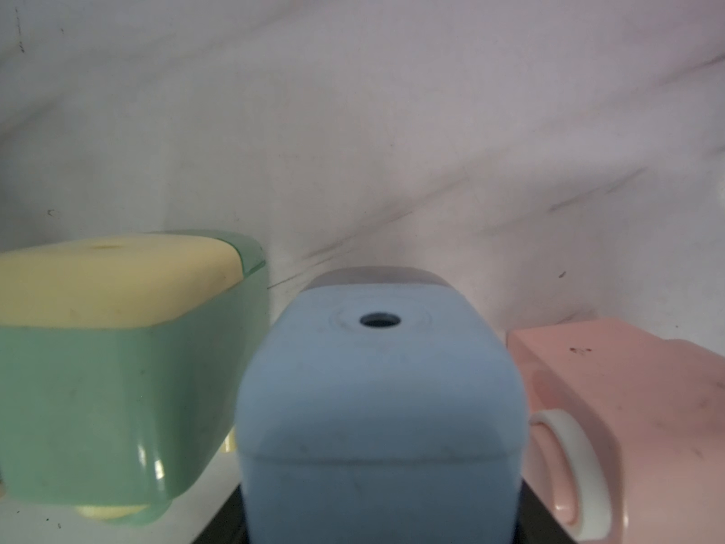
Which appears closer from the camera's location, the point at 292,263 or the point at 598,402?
the point at 598,402

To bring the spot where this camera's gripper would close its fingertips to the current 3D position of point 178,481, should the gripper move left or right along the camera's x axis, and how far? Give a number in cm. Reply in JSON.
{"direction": "left", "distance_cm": 5.4}

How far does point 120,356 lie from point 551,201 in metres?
0.165

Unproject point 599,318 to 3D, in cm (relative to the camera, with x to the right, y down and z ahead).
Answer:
(11.6, 2.1, 14.7)

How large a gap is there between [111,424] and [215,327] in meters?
0.032

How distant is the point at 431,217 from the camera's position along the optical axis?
14.1 centimetres

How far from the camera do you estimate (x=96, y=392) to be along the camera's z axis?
0.076 meters

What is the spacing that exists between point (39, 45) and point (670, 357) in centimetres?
27.7

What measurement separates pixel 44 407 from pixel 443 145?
0.153 meters

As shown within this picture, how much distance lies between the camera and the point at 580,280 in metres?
0.144

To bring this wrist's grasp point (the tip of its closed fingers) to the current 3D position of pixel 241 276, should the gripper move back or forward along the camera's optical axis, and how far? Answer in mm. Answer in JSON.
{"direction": "forward", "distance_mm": 21}

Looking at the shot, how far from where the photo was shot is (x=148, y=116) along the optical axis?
13.7cm

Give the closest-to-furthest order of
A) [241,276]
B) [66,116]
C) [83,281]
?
[83,281] → [241,276] → [66,116]

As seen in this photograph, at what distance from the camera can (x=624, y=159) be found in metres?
0.134

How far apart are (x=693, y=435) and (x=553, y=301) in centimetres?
7.2

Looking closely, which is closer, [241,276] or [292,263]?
[241,276]

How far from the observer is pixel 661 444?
3.15 inches

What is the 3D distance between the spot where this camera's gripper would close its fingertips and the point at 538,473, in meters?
0.056

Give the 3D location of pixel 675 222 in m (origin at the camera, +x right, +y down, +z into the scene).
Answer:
(0.145, -0.022, 0.138)

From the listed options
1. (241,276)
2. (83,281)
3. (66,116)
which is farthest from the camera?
(66,116)

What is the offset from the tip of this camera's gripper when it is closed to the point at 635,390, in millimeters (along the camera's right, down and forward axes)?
(86, -15, 1)

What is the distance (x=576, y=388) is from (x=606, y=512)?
0.103 feet

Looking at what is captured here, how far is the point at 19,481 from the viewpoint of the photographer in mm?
84

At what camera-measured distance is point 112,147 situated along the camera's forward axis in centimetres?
13.9

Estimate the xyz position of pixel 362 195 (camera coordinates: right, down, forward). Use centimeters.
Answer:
(0.0, -3.3, 14.0)

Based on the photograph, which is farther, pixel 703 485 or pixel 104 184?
pixel 104 184

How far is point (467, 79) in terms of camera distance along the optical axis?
0.424 ft
